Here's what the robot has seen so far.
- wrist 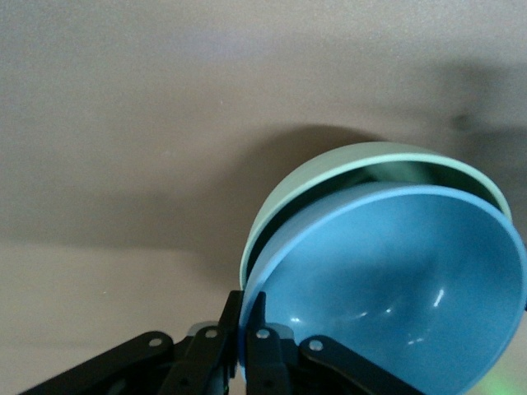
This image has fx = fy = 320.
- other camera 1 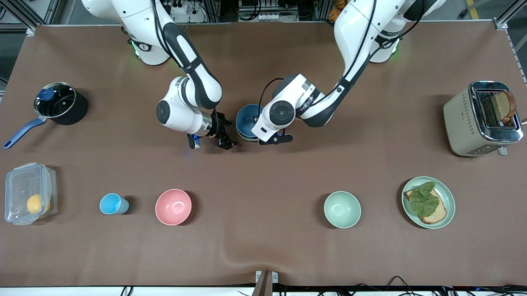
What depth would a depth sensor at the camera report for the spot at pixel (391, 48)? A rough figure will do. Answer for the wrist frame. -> 0.15 meters
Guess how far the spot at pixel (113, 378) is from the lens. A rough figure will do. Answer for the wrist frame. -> 0.09 meters
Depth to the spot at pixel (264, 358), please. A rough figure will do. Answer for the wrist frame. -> 0.10 meters
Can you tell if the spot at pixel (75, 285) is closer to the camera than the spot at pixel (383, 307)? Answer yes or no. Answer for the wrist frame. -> no
